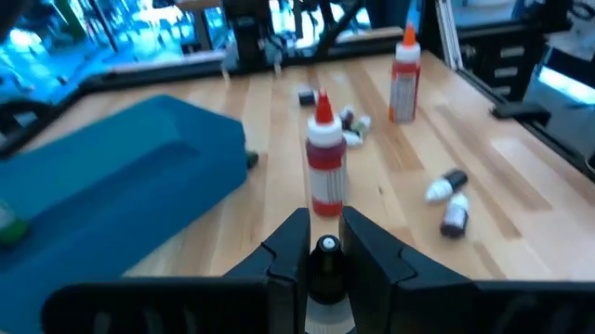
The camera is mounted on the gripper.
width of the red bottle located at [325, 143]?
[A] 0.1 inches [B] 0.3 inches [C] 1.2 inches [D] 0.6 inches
C
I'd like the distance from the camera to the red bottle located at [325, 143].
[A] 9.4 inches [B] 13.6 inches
A
